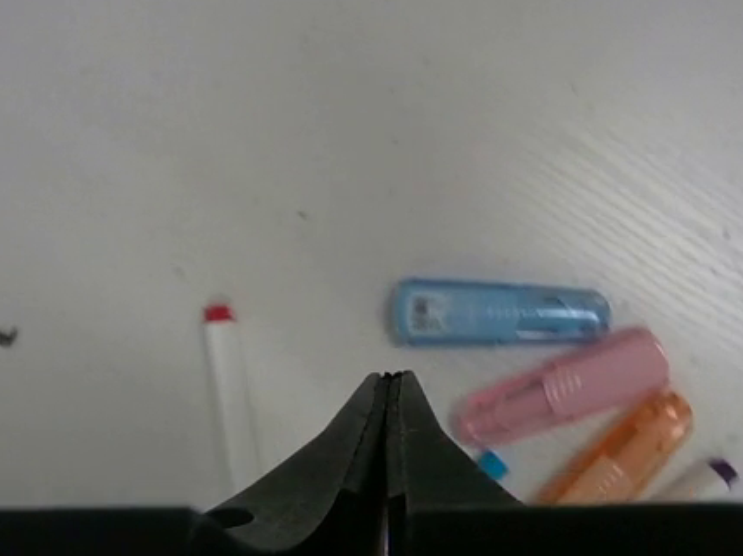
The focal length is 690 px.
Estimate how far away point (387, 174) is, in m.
0.28
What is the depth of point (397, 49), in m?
0.28
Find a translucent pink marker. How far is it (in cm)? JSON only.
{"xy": [613, 371], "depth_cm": 26.5}
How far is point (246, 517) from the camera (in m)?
0.07
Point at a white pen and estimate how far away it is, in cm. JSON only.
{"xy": [241, 466], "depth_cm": 27.8}
